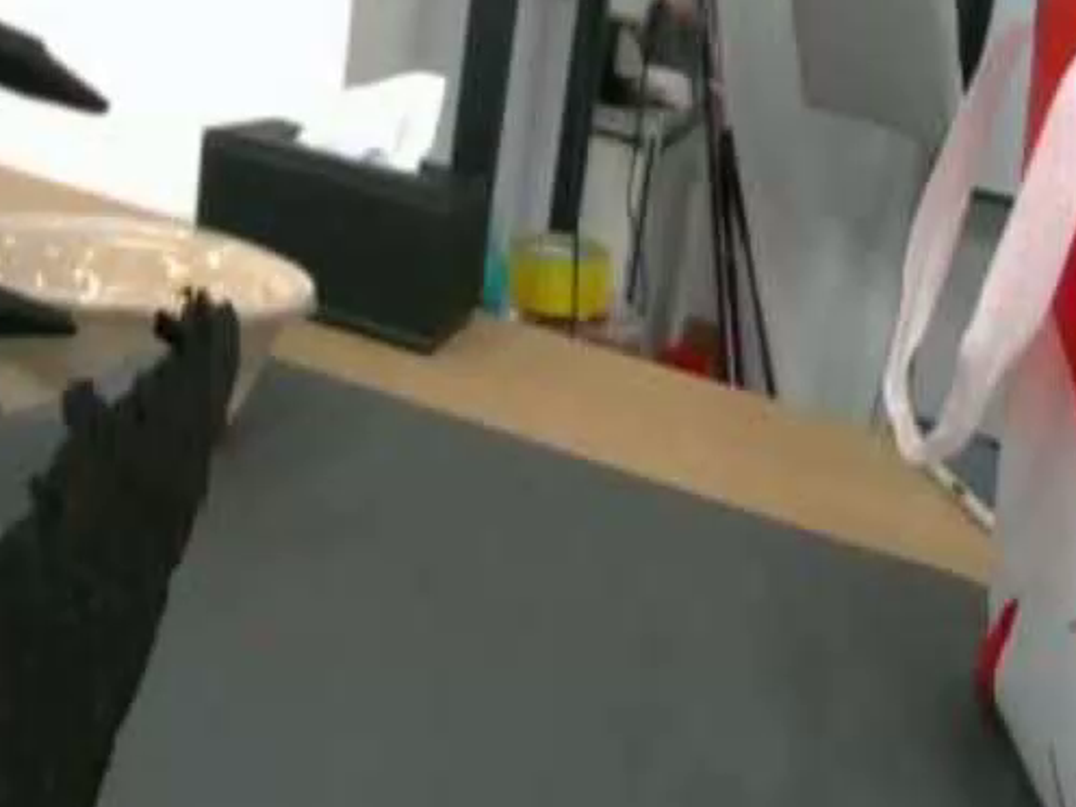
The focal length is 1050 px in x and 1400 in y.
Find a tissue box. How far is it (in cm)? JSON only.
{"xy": [389, 244], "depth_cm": 76.3}
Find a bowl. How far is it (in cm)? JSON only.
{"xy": [129, 254], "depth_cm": 60.5}
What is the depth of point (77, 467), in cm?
9.2
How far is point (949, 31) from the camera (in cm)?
169.8
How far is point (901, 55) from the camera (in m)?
1.807
